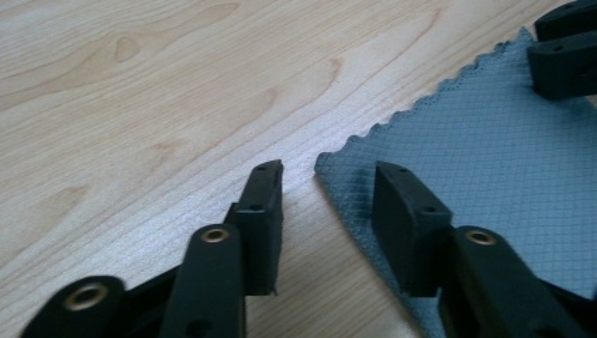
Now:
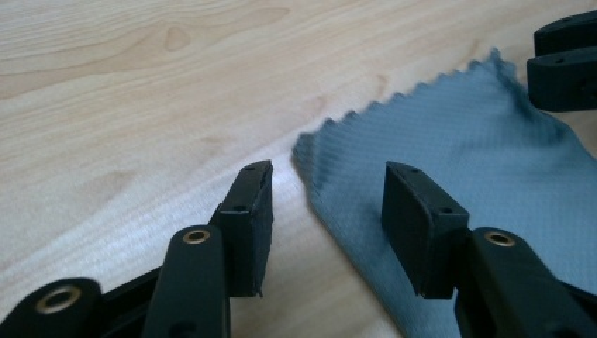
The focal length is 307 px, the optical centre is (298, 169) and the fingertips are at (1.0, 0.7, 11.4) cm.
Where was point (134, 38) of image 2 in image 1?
[85, 54]
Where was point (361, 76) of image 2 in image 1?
[313, 63]
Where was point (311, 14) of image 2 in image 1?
[262, 5]
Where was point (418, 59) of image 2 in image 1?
[375, 37]
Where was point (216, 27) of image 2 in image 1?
[164, 32]
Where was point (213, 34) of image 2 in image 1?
[162, 39]
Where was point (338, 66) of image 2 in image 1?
[290, 56]
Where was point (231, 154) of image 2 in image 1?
[182, 158]
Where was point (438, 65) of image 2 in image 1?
[397, 41]
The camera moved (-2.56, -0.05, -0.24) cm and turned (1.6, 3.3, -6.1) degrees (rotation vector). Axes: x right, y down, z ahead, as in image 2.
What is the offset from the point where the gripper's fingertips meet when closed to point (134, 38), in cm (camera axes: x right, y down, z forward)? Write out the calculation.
Same point in image 1: (85, 54)
Lens distortion: small
With the camera's turn undone = (85, 54) rotated by (-1.6, -3.3, 6.1) degrees = (74, 36)
Disparity in x = 74 - 134 = -60 px
Pixels from centre = 74 - 298 = -224 px
Depth = (focal length * move right - pixels from centre * move ahead) / disparity = (307 * (-2.56) - (-224) * (-0.24)) / (-60) = (-785.92 - 53.76) / (-60) = -839.68 / (-60) = 14.0 cm
Right of the camera = (x - centre x) * depth / focal length = (134 - 298) * 14.0 / 307 = -7.5 cm
Down from the camera = (y - centre y) * depth / focal length = (38 - 169) * 14.0 / 307 = -6.0 cm
From the fingertips = (right, down, depth) - fingertips = (-7.5, -6.0, 14.0) - (1.0, 0.7, 11.4) = (-8.5, -6.7, 2.6) cm
Is that point where the fingertips would close? no
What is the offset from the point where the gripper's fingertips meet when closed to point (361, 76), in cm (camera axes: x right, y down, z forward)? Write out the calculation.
Same point in image 1: (313, 63)
Lens distortion: small
With the camera's turn undone = (313, 63) rotated by (-1.6, -3.3, 6.1) degrees = (306, 74)
Disparity in x = 306 - 361 = -55 px
Pixels from centre = 306 - 298 = 8 px
Depth = (focal length * move right - pixels from centre * move ahead) / disparity = (307 * (-2.56) - 8 * (-0.24)) / (-55) = (-785.92 - (-1.92)) / (-55) = -784 / (-55) = 14.3 cm
Right of the camera = (x - centre x) * depth / focal length = (361 - 298) * 14.3 / 307 = 2.9 cm
Down from the camera = (y - centre y) * depth / focal length = (76 - 169) * 14.3 / 307 = -4.3 cm
From the fingertips = (right, down, depth) - fingertips = (2.9, -4.3, 14.3) - (1.0, 0.7, 11.4) = (1.9, -5.0, 2.9) cm
Is that point where the fingertips would close? no
